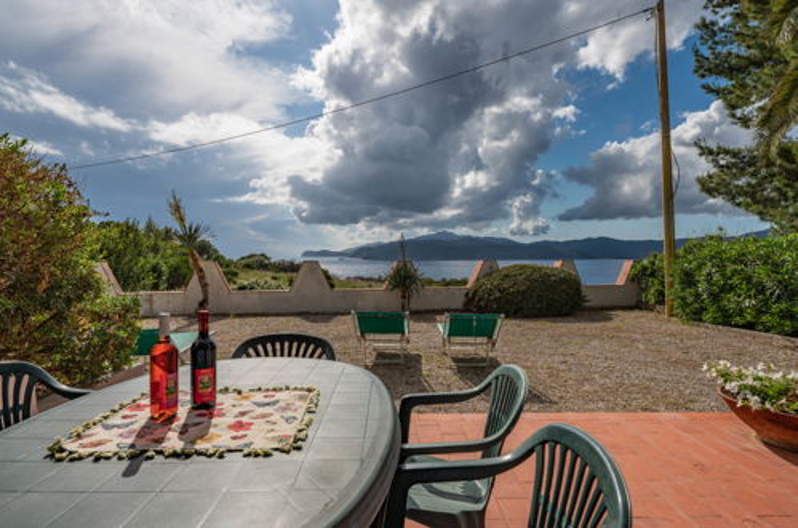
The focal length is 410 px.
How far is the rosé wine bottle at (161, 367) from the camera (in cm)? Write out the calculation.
Opposite edges: (163, 312), (163, 421)
Physical span ~ 38.0 cm
Span in the image = 421 - 312 = 109 px
Depth = focal length * physical span / span in the image = 410 * 38.0 / 109 = 142.9 cm
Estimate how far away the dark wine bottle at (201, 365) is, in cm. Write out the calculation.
Opposite edges: (203, 308), (203, 409)
Physical span ~ 37.9 cm
Span in the image = 409 - 308 = 101 px
Depth = focal length * physical span / span in the image = 410 * 37.9 / 101 = 153.9 cm
